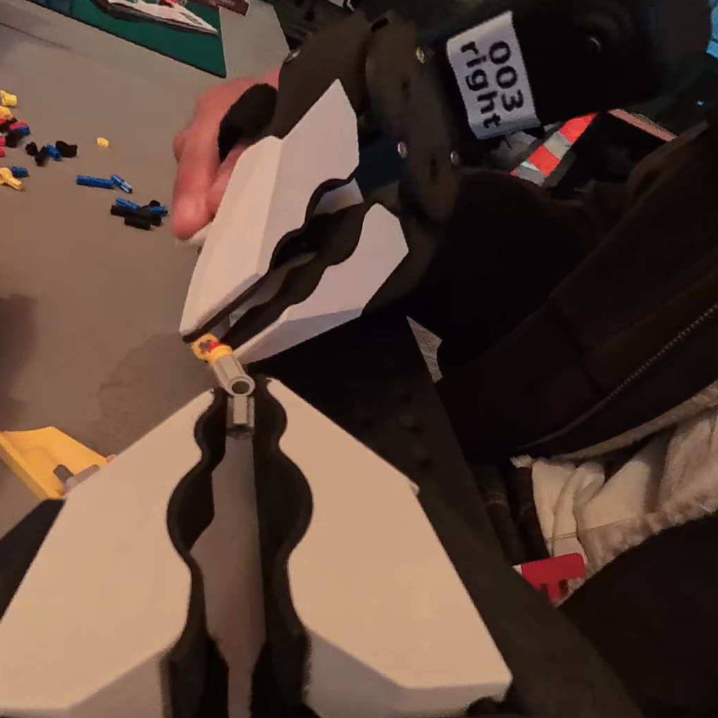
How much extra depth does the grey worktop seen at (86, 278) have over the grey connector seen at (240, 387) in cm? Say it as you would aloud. Fifteen centimetres
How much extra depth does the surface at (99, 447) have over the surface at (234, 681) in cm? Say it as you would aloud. Four centimetres
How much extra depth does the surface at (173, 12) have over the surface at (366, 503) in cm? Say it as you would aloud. Seventy-one centimetres
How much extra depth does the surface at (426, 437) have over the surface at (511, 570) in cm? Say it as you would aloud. Nineteen centimetres
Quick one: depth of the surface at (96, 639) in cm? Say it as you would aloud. Six centimetres
